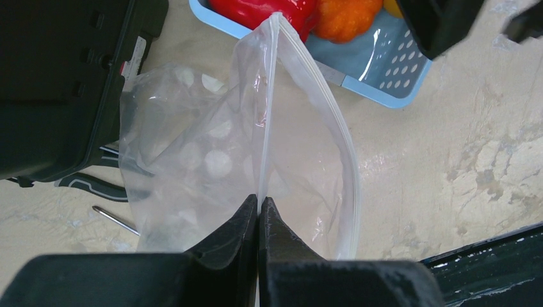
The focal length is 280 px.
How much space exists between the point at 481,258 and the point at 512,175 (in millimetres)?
118

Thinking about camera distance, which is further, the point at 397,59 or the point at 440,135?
the point at 440,135

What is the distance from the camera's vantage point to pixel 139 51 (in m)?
0.270

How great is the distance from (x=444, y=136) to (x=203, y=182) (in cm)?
29.7

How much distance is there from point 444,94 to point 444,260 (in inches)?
8.76

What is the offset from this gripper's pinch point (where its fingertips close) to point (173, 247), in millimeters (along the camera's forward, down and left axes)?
(181, 87, 115)

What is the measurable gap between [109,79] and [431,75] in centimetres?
33.4

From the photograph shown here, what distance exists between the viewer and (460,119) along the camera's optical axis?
337mm

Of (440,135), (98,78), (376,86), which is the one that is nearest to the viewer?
(98,78)

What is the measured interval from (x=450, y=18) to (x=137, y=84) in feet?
0.940

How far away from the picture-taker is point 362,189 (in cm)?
34.8

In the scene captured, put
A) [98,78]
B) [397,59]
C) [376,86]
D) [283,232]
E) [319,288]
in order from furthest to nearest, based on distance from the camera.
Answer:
[376,86]
[397,59]
[98,78]
[283,232]
[319,288]

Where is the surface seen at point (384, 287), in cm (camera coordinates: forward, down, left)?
(3.1, 1.5, -1.2)

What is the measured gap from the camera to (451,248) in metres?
0.371

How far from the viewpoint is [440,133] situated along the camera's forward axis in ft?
1.113

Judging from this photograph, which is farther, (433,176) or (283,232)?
(433,176)

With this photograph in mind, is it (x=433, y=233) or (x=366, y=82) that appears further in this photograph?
(x=433, y=233)

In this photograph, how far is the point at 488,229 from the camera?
36.9cm

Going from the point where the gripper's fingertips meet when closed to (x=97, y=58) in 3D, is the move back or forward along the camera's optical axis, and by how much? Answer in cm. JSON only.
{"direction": "forward", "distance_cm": 4.0}

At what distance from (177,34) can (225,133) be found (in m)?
0.123

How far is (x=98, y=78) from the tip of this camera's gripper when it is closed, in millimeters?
149

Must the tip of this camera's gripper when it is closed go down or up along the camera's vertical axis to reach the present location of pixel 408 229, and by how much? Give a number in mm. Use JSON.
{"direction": "down", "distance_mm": 74}

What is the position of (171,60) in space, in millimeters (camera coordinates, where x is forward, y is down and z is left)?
(304, -104, 114)

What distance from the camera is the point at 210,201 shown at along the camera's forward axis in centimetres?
31.2

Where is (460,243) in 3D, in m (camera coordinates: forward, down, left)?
(0.370, 0.120, -0.251)

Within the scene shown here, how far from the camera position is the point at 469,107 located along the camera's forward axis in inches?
13.20

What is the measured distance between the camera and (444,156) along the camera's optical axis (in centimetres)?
34.5
